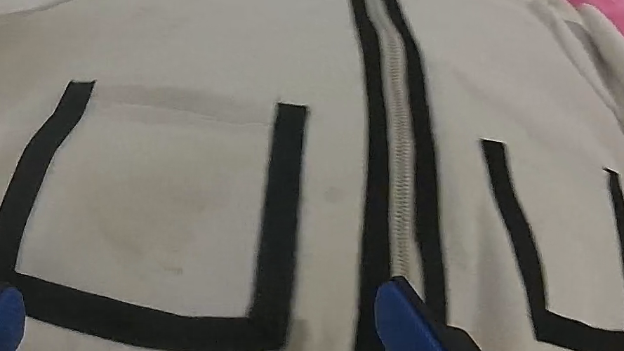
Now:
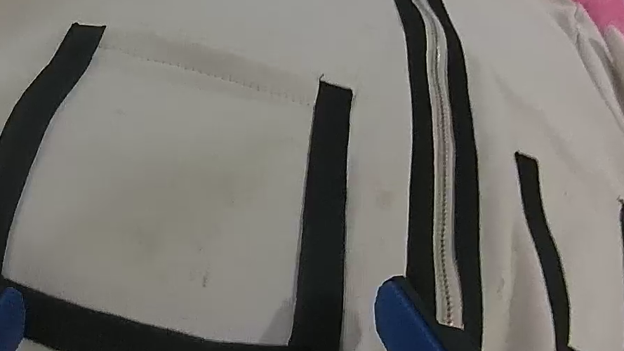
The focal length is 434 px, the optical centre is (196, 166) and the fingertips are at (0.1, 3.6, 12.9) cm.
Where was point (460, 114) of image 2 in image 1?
[418, 113]
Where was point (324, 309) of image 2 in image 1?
[278, 286]
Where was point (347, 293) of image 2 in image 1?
[299, 273]
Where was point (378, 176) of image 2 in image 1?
[328, 175]
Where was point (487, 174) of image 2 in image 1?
[447, 162]
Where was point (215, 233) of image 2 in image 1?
[186, 232]
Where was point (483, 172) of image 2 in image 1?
[442, 161]
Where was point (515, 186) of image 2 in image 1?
[480, 170]
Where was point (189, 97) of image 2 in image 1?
[164, 130]
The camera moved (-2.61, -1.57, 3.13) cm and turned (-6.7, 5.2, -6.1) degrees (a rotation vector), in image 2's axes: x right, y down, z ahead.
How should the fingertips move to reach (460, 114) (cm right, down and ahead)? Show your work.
Same point in image 1: (418, 113)
Lens distortion: too large to triangulate
Depth ≈ 17.8 cm
Right of the camera ≈ 12.6 cm
Down from the camera ≈ -2.5 cm
From the fingertips = (right, down, depth) - fingertips = (12.6, -2.5, 17.8) - (0.1, 3.6, 12.9) = (12.5, -6.1, 4.9) cm
Between the fingers? no
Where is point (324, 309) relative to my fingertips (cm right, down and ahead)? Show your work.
Same point in image 1: (278, 286)
Lens distortion: large, but it has little effect on this depth
Without the rotation = (278, 286) rotated by (6.7, -5.2, 6.1) degrees = (226, 237)
Parallax in x = 226 - 324 = -98 px
Pixels from centre = 226 - 196 = 30 px
Depth = (focal length · move right - pixels from centre · move ahead) / parallax = (434 · (-2.61) - 30 · 3.13) / (-98) = (-1132.74 - 93.9) / (-98) = -1226.64 / (-98) = 12.5 cm
Right of the camera ≈ 3.9 cm
Down from the camera ≈ 4.4 cm
From the fingertips = (right, down, depth) - fingertips = (3.9, 4.4, 12.5) - (0.1, 3.6, 12.9) = (3.8, 0.8, -0.4) cm
Between the fingers? maybe
